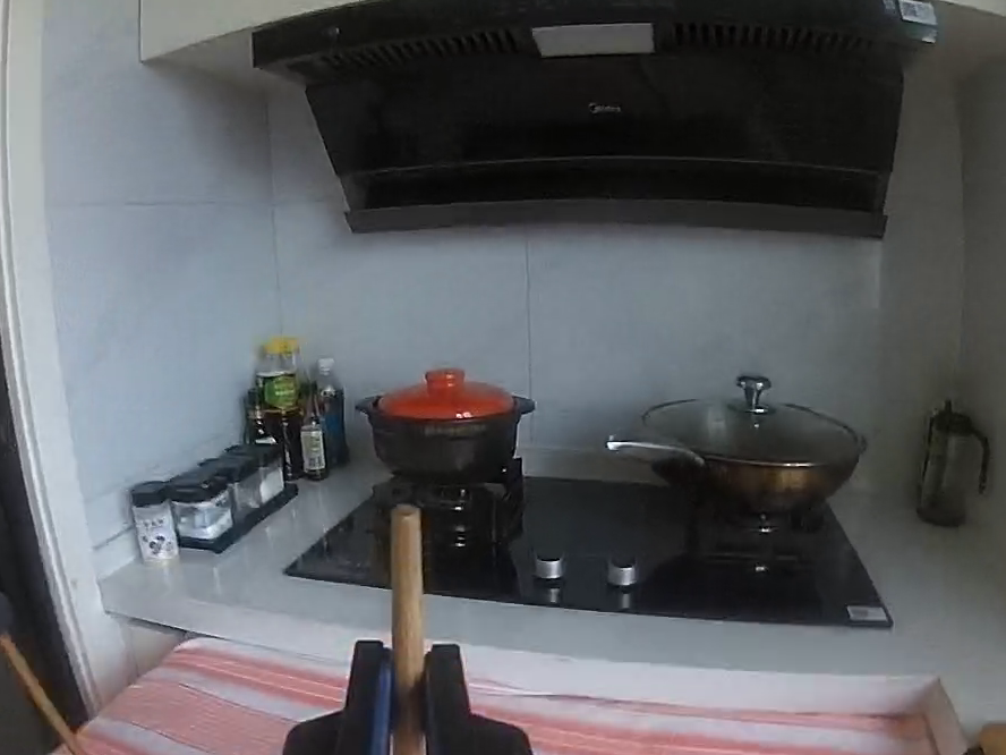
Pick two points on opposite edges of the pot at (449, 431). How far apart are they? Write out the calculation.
True size ~ 16.3 cm
Opposite edges: (416, 479), (459, 370)
Size in pixels = sqrt((459 - 416)**2 + (479 - 370)**2) = 117 px
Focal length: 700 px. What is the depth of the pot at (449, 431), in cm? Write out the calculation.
Distance from the camera = focal length * true size / size in pixels = 700 * 16.3 / 117 = 97.5 cm
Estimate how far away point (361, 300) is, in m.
1.258
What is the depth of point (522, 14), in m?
0.687
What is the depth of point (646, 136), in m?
0.869
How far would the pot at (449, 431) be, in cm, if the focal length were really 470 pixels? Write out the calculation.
Distance from the camera = focal length * true size / size in pixels = 470 * 16.3 / 117 = 65.5 cm
